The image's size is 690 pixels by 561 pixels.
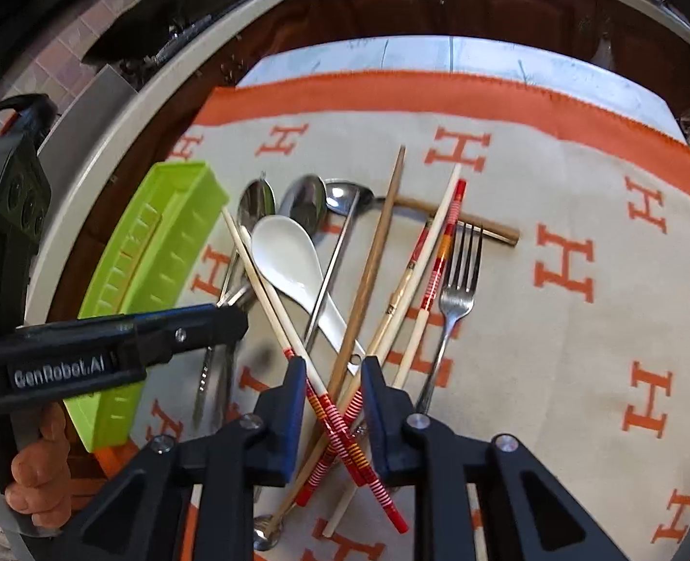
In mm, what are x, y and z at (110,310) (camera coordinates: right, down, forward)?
(-270, 33, 263)

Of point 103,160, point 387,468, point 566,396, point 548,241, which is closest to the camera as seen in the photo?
point 387,468

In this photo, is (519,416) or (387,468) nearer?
(387,468)

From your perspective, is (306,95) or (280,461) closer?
(280,461)

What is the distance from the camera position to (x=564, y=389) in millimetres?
127

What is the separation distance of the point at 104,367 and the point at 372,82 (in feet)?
1.10

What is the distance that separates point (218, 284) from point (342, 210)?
0.387 feet

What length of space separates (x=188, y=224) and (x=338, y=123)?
0.551 ft

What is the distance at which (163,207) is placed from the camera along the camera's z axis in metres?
0.30

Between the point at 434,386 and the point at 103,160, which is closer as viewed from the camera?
the point at 434,386

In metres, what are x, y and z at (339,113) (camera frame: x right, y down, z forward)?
(-0.004, -0.168, 0.265)

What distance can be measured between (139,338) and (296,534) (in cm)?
15.9

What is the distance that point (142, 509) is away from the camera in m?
0.04

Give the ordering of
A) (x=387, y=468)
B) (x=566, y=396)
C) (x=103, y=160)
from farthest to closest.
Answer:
(x=103, y=160) → (x=566, y=396) → (x=387, y=468)

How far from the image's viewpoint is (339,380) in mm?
164

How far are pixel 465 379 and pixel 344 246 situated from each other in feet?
0.39

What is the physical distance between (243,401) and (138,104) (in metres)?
0.44

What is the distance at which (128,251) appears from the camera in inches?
10.68

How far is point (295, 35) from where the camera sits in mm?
541

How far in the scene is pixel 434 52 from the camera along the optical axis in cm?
27.8

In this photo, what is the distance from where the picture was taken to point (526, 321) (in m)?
0.15

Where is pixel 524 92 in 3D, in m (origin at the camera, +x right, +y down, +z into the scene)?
(0.178, -0.185, 0.209)

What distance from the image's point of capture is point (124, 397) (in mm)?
201
